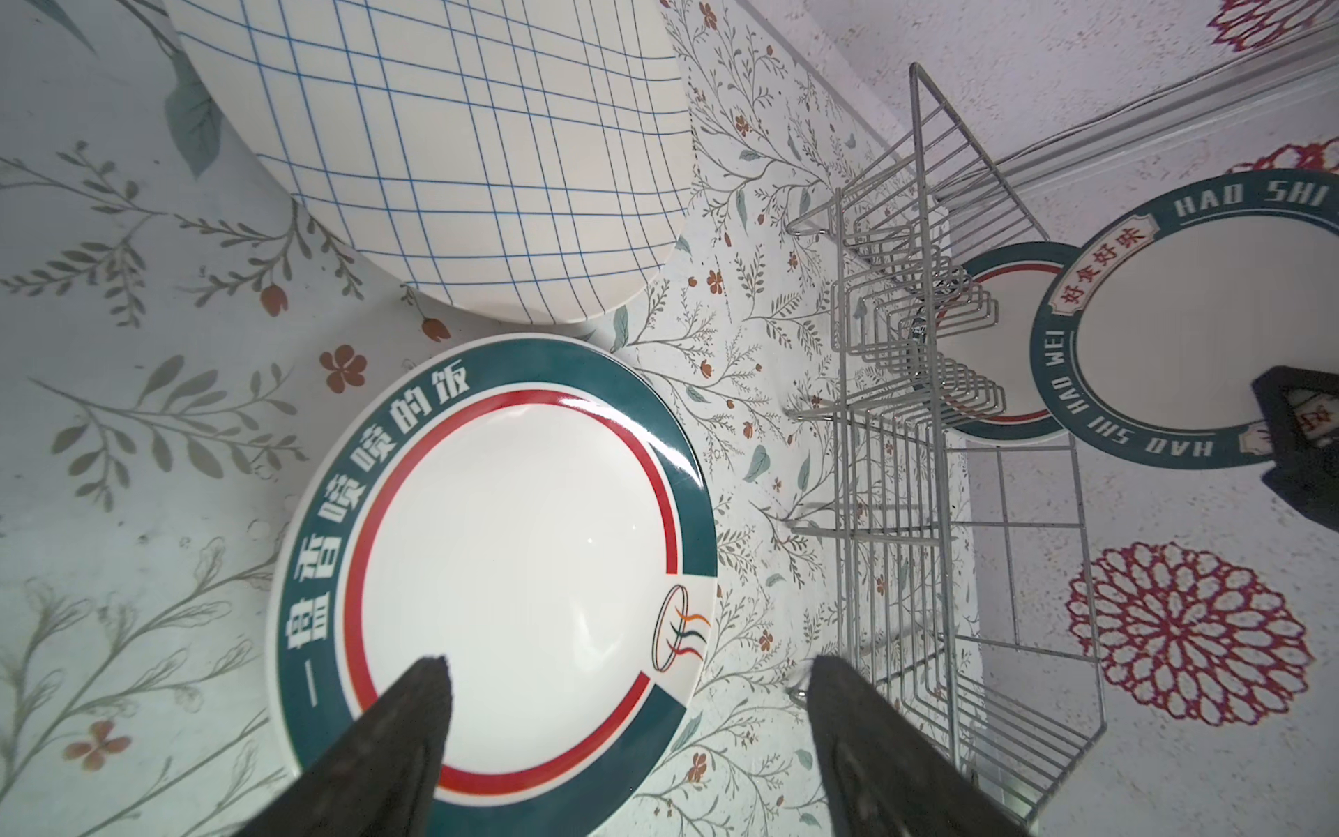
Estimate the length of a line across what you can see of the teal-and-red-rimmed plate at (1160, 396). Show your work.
Actual size: about 18.5 cm
Edges: (1184, 186), (1184, 468)
Size in pixels = 468 - 186 = 282 px
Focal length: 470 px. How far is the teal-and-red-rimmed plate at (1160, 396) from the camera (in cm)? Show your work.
Depth = focal length * actual size / size in pixels = 470 * 18.5 / 282 = 30.8 cm
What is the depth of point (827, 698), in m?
0.09
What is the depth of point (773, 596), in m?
0.34
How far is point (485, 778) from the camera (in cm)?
18.5
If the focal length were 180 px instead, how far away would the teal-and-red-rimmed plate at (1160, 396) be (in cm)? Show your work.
Depth = focal length * actual size / size in pixels = 180 * 18.5 / 282 = 11.8 cm
